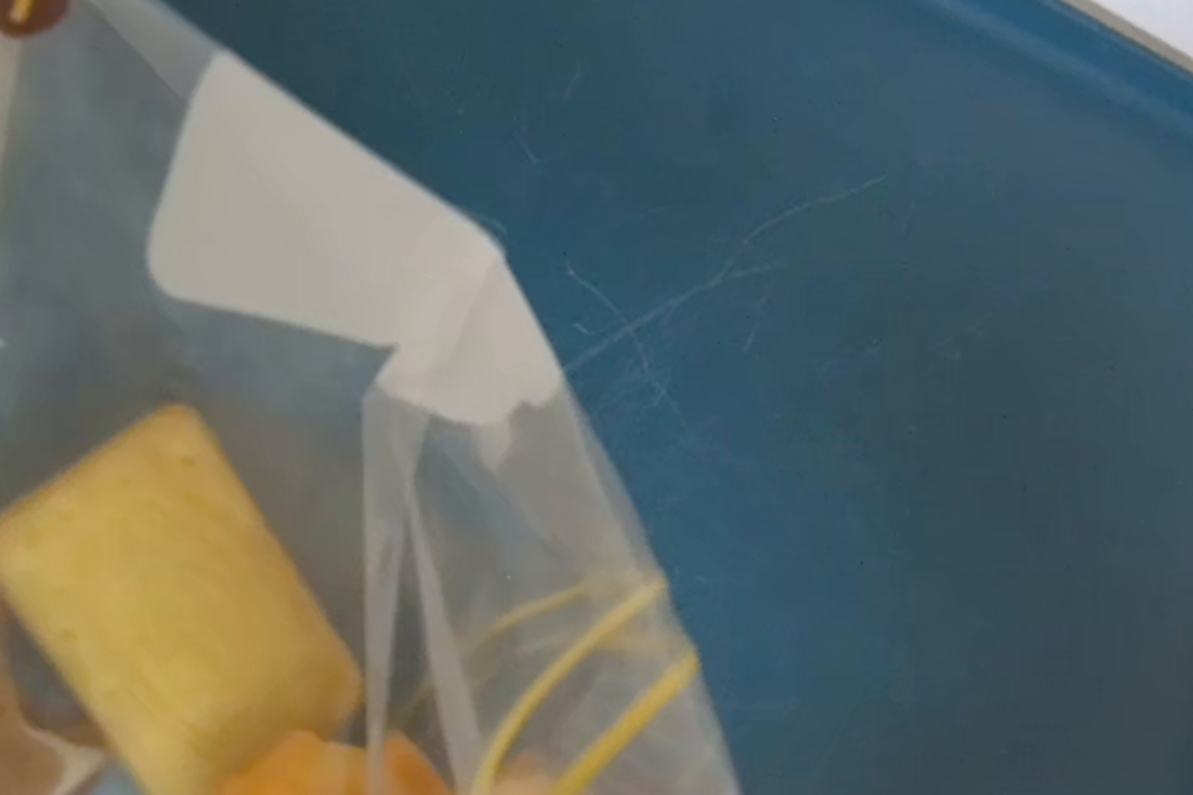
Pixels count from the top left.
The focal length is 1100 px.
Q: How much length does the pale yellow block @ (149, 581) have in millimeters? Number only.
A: 46
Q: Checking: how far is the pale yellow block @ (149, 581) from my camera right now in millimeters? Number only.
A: 153
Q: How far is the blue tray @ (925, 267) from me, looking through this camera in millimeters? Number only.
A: 262
